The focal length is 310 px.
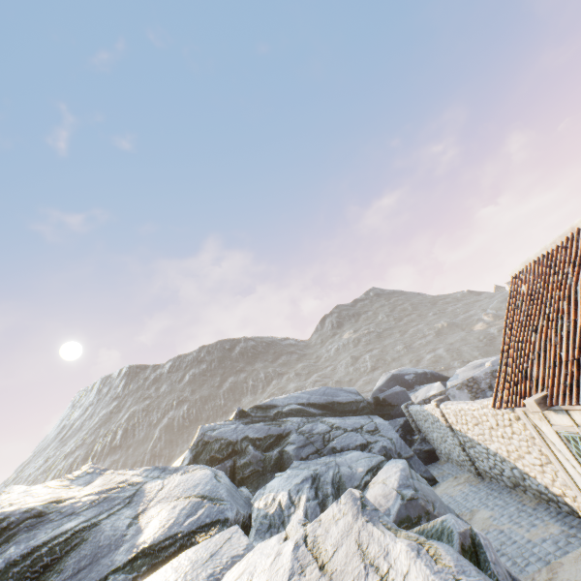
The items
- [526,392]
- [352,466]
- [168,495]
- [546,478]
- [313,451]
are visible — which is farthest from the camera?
[313,451]

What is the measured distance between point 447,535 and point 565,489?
5610mm

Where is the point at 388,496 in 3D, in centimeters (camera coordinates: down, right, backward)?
(588, 279, -890)

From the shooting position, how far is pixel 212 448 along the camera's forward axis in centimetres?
1786

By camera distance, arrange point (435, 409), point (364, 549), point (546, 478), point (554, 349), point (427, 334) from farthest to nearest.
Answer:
point (427, 334) → point (435, 409) → point (546, 478) → point (554, 349) → point (364, 549)

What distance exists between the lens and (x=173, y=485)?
1123cm

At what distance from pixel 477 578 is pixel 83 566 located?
31.1 feet

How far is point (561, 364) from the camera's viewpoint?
6.47 meters

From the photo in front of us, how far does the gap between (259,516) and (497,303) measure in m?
82.4

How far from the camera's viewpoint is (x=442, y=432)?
15.1 metres

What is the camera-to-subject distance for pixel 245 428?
18.4 meters

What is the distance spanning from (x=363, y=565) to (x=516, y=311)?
27.2ft

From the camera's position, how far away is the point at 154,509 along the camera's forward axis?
32.0 ft

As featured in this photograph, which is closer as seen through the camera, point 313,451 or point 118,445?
point 313,451

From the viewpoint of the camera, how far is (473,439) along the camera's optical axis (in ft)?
38.8

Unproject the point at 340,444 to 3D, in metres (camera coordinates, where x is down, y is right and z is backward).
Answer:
(7.85, 2.51, -15.76)

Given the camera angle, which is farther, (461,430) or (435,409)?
(435,409)

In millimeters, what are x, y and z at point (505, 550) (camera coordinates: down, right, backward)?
(6593, 5436, -7962)

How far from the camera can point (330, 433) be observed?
55.9 ft

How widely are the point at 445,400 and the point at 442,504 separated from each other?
5.18 metres

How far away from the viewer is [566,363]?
6.30 metres

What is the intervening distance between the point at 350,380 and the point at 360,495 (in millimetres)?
65514

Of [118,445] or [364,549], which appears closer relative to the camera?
[364,549]
